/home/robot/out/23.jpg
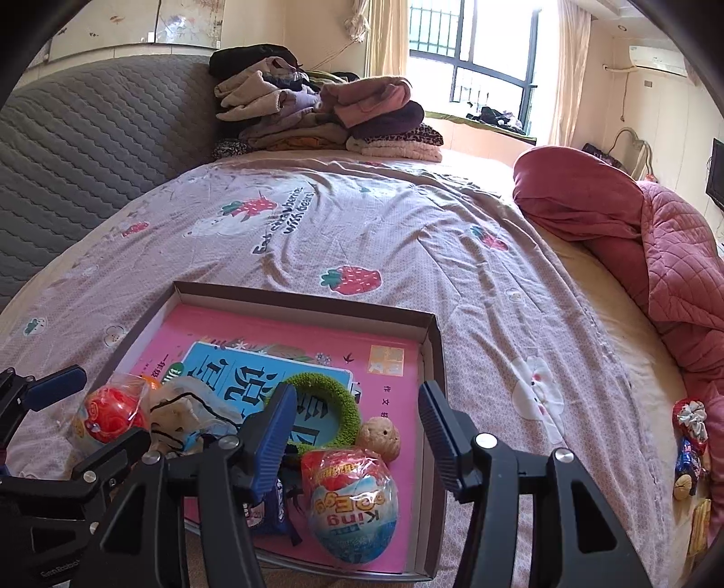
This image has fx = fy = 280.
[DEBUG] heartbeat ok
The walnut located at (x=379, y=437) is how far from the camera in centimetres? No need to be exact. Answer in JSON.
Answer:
{"answer_cm": 17}
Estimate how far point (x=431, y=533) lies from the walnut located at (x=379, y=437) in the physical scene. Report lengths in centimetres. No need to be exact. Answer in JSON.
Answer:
{"answer_cm": 7}
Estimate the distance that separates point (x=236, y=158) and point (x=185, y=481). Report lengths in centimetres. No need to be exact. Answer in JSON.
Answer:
{"answer_cm": 110}
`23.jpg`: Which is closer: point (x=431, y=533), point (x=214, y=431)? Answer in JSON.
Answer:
{"answer": "point (x=431, y=533)"}
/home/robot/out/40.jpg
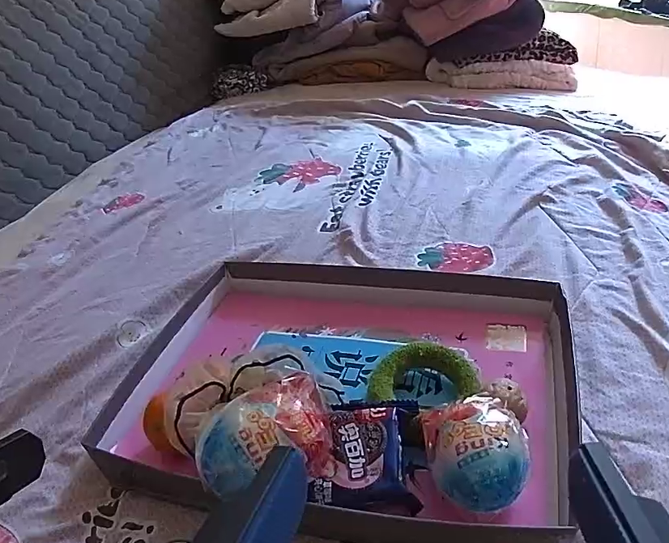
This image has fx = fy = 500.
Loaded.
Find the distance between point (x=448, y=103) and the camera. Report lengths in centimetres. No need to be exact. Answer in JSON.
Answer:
{"answer_cm": 93}
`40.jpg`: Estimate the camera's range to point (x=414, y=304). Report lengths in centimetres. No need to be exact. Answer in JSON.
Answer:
{"answer_cm": 41}
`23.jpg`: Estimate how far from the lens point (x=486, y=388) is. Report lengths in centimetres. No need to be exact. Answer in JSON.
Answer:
{"answer_cm": 23}
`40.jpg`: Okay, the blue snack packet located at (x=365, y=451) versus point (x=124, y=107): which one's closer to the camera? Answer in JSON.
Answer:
{"answer": "blue snack packet located at (x=365, y=451)"}
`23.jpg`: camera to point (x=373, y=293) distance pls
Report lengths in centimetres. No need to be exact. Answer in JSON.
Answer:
{"answer_cm": 33}
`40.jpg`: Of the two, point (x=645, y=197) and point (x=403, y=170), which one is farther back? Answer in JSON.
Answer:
{"answer": "point (x=403, y=170)"}
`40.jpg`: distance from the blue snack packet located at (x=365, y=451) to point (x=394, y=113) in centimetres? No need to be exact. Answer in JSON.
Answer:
{"answer_cm": 74}
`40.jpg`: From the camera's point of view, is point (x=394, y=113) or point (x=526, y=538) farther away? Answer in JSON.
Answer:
{"answer": "point (x=394, y=113)"}
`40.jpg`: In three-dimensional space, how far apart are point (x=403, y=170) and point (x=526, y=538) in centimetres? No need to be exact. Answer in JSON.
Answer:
{"answer_cm": 52}
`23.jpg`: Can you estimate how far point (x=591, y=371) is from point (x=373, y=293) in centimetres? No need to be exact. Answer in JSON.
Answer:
{"answer_cm": 29}
